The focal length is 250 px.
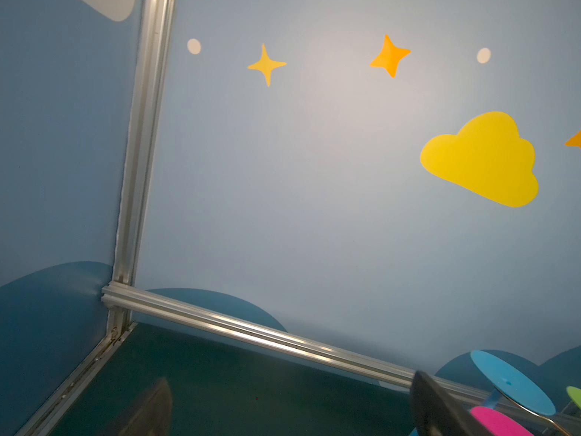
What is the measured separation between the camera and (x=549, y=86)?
0.451 metres

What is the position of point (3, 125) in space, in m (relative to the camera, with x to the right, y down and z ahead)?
(-0.288, -0.086, 0.259)

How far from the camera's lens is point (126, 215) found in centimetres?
47.1

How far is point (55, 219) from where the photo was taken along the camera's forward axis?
348 mm

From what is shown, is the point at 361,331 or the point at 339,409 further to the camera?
the point at 361,331

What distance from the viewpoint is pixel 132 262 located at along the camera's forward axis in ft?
1.630

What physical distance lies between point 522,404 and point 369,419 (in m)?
0.365

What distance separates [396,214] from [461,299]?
9.97 inches

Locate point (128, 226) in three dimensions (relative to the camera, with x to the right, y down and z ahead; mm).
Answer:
(-311, 17, 477)

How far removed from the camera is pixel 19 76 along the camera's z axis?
26.5 cm

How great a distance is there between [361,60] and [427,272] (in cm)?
40.4

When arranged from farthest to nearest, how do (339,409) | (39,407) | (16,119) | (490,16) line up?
(339,409), (490,16), (39,407), (16,119)

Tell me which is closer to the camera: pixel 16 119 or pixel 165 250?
pixel 16 119

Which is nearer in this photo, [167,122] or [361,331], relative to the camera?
[167,122]

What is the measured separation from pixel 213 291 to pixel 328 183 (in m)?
0.321

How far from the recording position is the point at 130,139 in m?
0.436

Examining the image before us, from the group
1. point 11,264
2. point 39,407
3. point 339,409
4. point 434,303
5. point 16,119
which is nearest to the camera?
point 16,119

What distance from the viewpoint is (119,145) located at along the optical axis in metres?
0.431

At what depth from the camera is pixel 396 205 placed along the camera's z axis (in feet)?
1.622

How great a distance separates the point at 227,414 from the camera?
0.401 meters

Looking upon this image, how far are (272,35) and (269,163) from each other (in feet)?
0.588

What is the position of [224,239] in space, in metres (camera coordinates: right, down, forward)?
(-0.134, 0.044, 0.499)

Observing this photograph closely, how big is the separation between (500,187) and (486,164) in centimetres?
5.5
